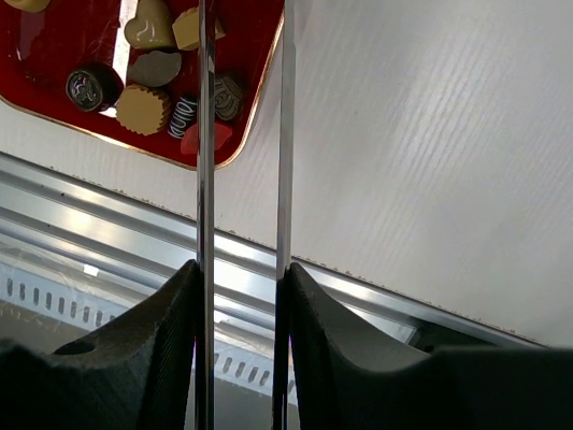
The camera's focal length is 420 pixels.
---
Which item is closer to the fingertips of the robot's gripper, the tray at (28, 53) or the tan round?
the tan round

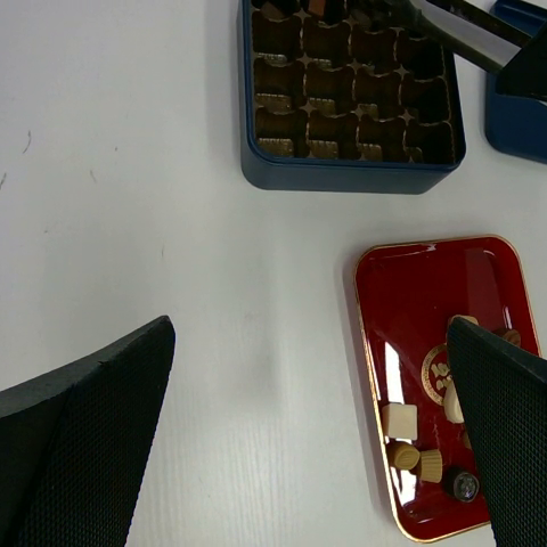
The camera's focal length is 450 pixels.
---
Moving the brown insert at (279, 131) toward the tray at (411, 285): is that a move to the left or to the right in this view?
right

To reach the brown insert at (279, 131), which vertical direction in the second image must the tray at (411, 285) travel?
up

